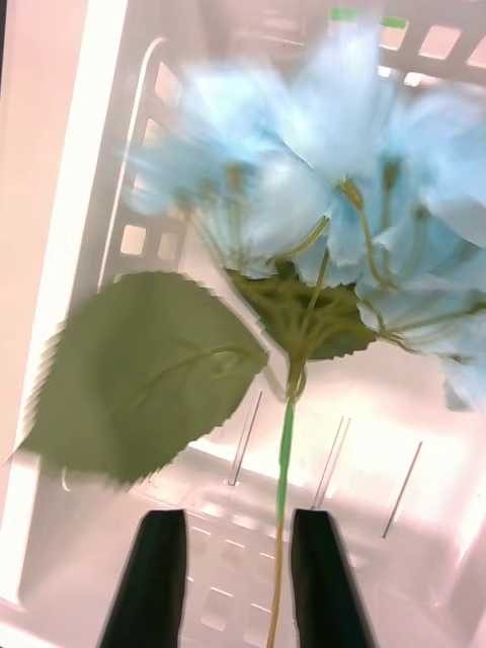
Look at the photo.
The spot at pixel (20,195) has a depth from the camera of twenty-nine centimetres.
Measured from the camera, the spot at pixel (376,623) is twenty-five centimetres away.
The range from the camera to the spot at pixel (68,333) is eighteen centimetres.
